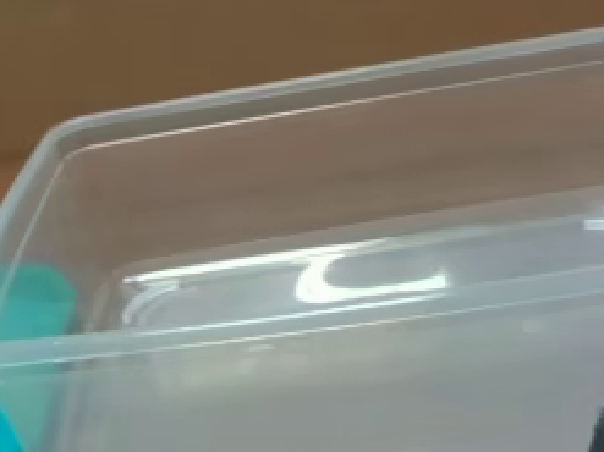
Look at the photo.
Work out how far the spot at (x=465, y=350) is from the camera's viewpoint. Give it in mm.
265 mm

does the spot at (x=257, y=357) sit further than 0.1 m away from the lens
yes

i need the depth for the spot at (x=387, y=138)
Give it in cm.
41.8 cm

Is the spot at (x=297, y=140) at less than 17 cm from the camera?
no

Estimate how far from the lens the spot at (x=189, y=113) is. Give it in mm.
399 mm

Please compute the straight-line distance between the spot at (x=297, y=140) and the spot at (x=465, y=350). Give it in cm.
17.9 cm

